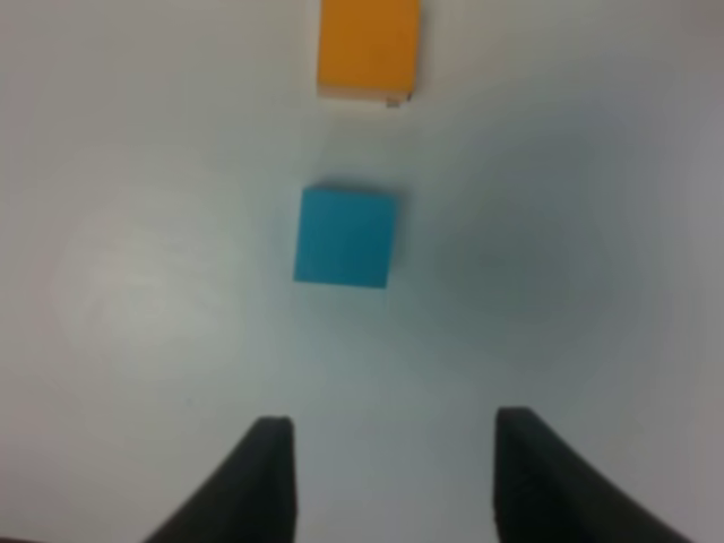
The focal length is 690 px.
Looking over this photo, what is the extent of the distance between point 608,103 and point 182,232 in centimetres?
21.6

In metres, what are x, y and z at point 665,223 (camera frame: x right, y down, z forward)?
(0.150, -0.025, 0.347)

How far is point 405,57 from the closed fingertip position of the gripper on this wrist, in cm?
21.1

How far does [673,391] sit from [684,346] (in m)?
0.02

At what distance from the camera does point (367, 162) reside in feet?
1.10

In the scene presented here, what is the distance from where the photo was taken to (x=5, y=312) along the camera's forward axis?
0.33m

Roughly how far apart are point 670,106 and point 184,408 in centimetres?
28.0

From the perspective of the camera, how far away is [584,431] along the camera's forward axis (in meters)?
0.35

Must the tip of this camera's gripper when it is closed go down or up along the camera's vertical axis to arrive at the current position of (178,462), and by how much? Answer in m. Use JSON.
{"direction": "down", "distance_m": 0.062}

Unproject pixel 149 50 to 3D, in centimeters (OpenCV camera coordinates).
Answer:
(-10.0, -10.3, 32.4)

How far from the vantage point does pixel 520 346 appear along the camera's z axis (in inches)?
13.62

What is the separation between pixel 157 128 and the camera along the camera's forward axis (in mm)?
326

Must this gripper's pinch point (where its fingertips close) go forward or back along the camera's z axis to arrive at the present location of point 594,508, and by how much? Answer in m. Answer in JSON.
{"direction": "back", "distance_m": 0.036}

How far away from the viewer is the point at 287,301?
1.101ft

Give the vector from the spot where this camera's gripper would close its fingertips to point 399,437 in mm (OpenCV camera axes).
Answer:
(15, 52, 225)

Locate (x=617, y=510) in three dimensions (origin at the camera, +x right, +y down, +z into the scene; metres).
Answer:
(0.030, 0.029, 0.084)

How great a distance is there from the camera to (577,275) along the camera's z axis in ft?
1.13

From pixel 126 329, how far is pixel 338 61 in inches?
6.31

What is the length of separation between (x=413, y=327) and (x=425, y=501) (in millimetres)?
89

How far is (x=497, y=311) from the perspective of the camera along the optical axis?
344 millimetres

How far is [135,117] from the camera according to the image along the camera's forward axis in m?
0.33

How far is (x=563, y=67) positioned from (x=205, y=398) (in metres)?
0.24
